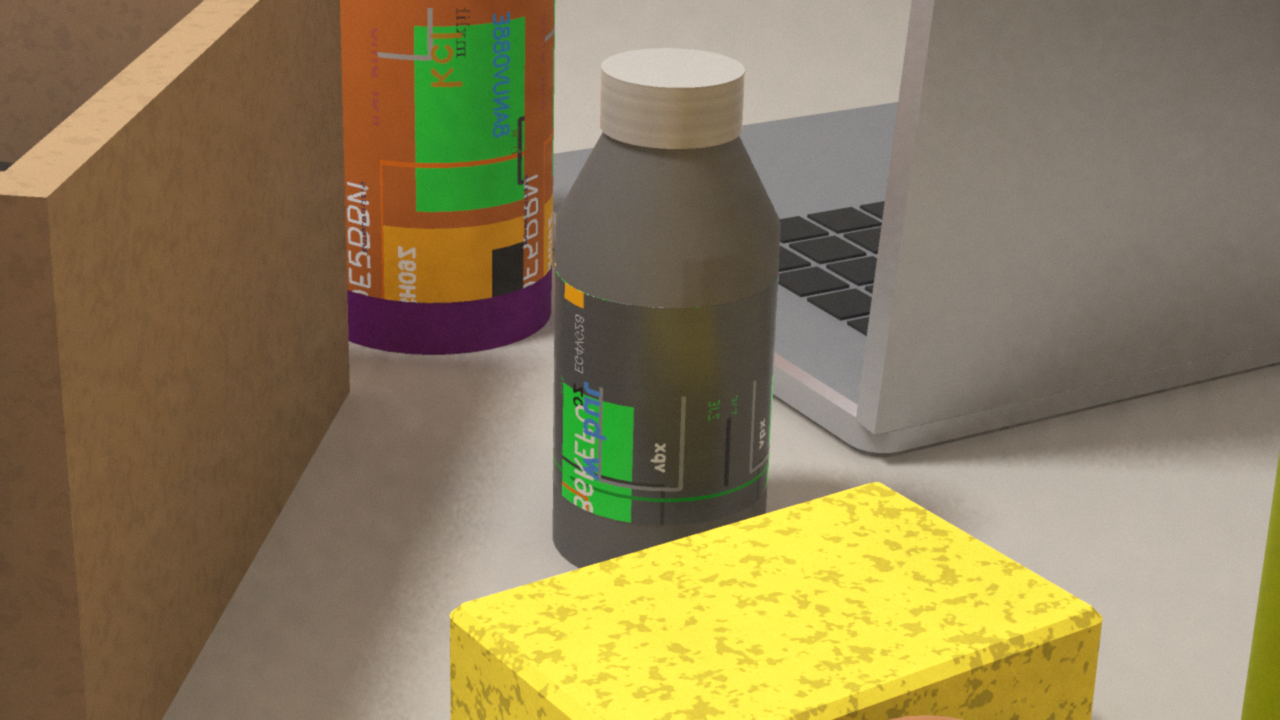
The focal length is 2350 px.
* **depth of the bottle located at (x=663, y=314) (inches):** 19.1
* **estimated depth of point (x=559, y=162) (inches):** 29.2
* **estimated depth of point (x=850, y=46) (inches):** 36.4
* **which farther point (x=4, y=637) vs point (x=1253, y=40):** point (x=1253, y=40)
